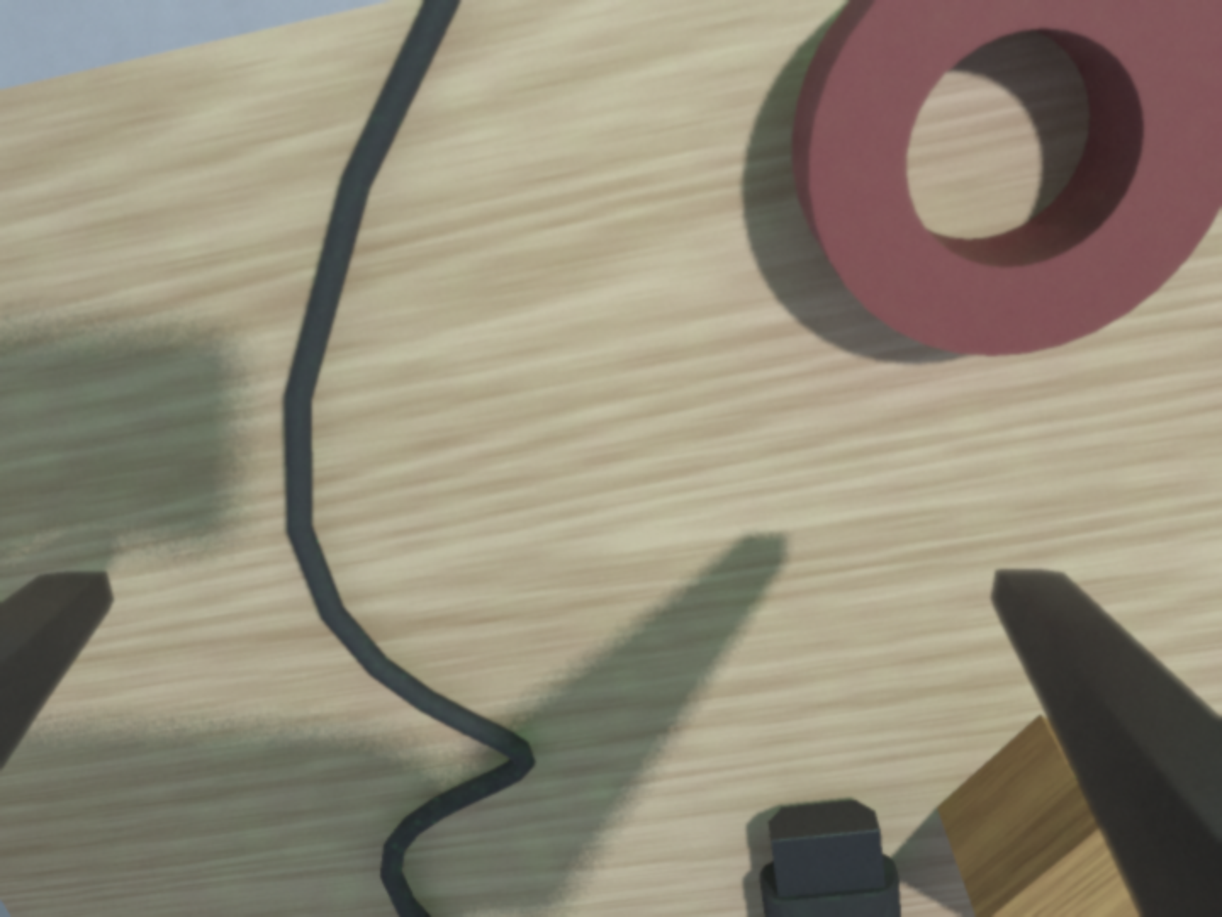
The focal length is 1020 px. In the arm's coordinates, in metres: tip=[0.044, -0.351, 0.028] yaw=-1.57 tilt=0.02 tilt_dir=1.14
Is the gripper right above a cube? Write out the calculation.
Cube: pixel (1032, 836)
Where the gripper would land: (578, 402)
Error right in the image ≈ 0.083 m
Error up in the image ≈ -0.077 m
Image right, in the arm's axes = (cos(yaw), sin(yaw)) = (cos(-1.57), sin(-1.57)) = (0.001, -1.000)
Image up, in the arm's axes = (-sin(yaw), cos(yaw)) = (1.000, 0.001)
Move = error right * image right + error up * image up = 0.083 * (0.001, -1.000) + (-0.077) * (1.000, 0.001) = (-0.077, -0.083) m
Goal = tip + move = (0.044, -0.351) + (-0.077, -0.083) = (-0.033, -0.434) m
Distance to move = sqrt((-0.077)^2 + (-0.083)^2) = 0.113 m
Lined up (within 0.02 m)? 0.113 >= 0.02, so no
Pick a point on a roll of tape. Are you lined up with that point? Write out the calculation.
Roll of tape: pixel (1081, 235)
Where the gripper would land: (578, 402)
Error right in the image ≈ 0.074 m
Error up in the image ≈ 0.033 m
Image right, in the arm's axes = (cos(yaw), sin(yaw)) = (cos(-1.57), sin(-1.57)) = (0.001, -1.000)
Image up, in the arm's axes = (-sin(yaw), cos(yaw)) = (1.000, 0.001)
Move = error right * image right + error up * image up = 0.074 * (0.001, -1.000) + 0.033 * (1.000, 0.001) = (0.033, -0.074) m
Goal = tip + move = (0.044, -0.351) + (0.033, -0.074) = (0.077, -0.425) m
Distance to move = sqrt(0.033^2 + (-0.074)^2) = 0.081 m
Lined up (within 0.02 m)? 0.081 >= 0.02, so no
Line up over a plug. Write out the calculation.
Plug: pixel (829, 863)
Where the gripper would land: (578, 402)
Error right in the image ≈ 0.049 m
Error up in the image ≈ -0.096 m
Image right, in the arm's axes = (cos(yaw), sin(yaw)) = (cos(-1.57), sin(-1.57)) = (0.001, -1.000)
Image up, in the arm's axes = (-sin(yaw), cos(yaw)) = (1.000, 0.001)
Move = error right * image right + error up * image up = 0.049 * (0.001, -1.000) + (-0.096) * (1.000, 0.001) = (-0.096, -0.049) m
Goal = tip + move = (0.044, -0.351) + (-0.096, -0.049) = (-0.052, -0.400) m
Distance to move = sqrt((-0.096)^2 + (-0.049)^2) = 0.108 m
Already lined up (within 0.02 m)? 0.108 >= 0.02, so no
